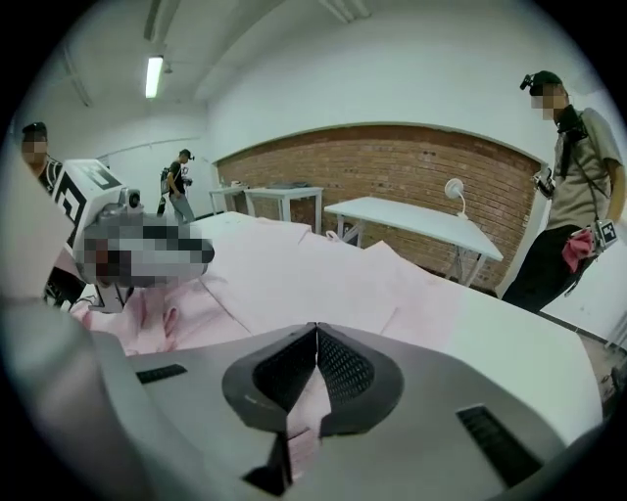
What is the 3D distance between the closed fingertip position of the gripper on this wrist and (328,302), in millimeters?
62

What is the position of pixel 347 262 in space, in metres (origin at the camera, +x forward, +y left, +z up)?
(0.245, -0.049, -0.016)

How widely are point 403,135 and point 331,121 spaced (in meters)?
0.71

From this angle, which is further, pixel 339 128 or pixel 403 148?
pixel 339 128

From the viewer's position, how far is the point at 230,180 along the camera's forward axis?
2912 millimetres

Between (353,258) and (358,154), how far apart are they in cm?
153.3

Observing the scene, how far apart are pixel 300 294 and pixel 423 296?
0.538 ft

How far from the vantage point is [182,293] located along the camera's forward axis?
6.53 inches

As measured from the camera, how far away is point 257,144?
6.274 feet

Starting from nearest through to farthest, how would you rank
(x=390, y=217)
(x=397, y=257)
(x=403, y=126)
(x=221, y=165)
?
(x=397, y=257) < (x=390, y=217) < (x=403, y=126) < (x=221, y=165)

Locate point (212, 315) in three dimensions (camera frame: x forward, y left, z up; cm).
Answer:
(14.3, 12.2, -7.2)

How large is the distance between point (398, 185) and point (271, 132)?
5.837ft

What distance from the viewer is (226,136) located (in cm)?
224.1

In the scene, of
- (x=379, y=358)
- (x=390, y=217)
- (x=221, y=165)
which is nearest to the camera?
(x=379, y=358)

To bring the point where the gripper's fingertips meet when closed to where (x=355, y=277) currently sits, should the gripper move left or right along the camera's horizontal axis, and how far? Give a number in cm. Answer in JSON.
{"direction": "right", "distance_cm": 6.0}

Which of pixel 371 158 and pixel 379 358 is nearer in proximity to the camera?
pixel 379 358

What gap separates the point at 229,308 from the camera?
150 millimetres

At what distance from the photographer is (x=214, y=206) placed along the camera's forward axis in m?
2.77

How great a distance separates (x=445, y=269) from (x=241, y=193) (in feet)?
11.71

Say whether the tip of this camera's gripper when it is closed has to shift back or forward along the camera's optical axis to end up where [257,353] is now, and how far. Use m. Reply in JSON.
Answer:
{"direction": "back", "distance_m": 0.041}

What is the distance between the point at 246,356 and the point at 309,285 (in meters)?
0.13

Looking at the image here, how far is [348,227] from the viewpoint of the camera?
1.72m

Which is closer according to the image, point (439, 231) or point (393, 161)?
point (439, 231)

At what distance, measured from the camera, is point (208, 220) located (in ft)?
1.68

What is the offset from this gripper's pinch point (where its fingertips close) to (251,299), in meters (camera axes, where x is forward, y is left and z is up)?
(0.056, 0.072, -0.003)

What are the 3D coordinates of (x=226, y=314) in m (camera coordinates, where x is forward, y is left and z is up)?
(0.146, 0.104, -0.070)

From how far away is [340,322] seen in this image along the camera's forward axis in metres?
0.14
